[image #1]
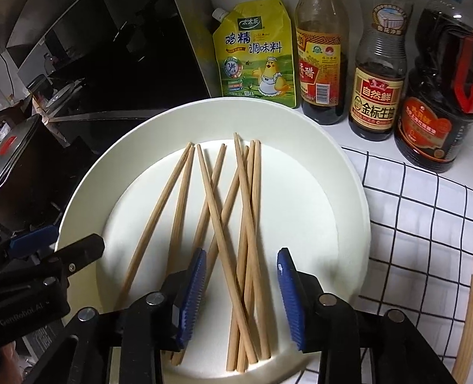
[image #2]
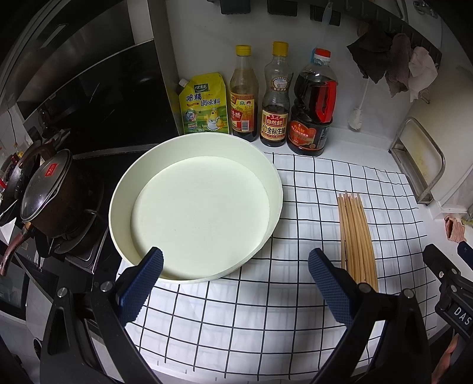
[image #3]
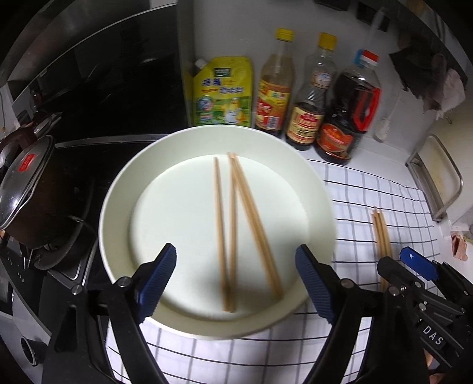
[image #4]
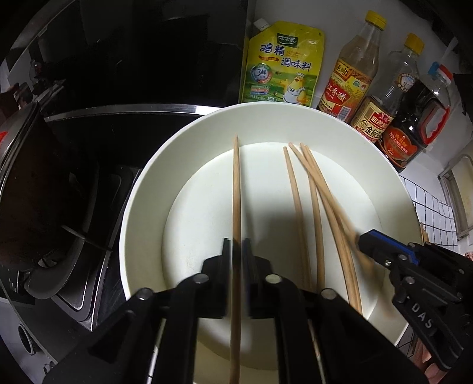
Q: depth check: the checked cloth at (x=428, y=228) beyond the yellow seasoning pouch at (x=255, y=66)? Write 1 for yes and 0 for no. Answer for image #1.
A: 0
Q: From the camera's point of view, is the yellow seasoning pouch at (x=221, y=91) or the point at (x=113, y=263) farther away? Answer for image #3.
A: the yellow seasoning pouch at (x=221, y=91)
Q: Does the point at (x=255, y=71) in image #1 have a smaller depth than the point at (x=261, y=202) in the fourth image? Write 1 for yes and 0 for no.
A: 0
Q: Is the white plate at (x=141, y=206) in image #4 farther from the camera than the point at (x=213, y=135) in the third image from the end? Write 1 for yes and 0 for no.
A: 0
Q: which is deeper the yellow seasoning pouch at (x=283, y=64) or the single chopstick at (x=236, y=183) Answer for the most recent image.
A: the yellow seasoning pouch
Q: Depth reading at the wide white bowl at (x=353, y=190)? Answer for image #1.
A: 153 mm
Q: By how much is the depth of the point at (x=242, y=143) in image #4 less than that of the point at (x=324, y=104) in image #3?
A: 74 mm
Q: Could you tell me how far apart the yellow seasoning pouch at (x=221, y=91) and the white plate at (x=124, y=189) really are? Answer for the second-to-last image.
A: 273 mm
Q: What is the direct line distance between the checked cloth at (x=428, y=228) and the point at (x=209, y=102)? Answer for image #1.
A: 284 mm
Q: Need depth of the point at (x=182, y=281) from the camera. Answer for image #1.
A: 88 mm
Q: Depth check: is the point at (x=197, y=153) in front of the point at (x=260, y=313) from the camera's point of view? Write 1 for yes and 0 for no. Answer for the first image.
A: 0
